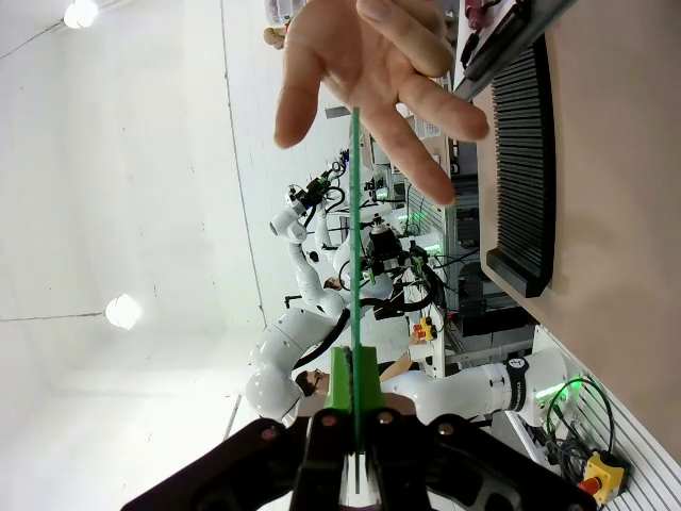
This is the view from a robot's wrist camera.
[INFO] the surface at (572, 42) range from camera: 381 millimetres.
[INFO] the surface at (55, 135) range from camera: 4343 millimetres.
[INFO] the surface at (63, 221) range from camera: 4656 millimetres.
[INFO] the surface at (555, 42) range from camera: 421 millimetres.
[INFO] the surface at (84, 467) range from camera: 2843 millimetres.
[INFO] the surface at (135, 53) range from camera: 4308 millimetres.
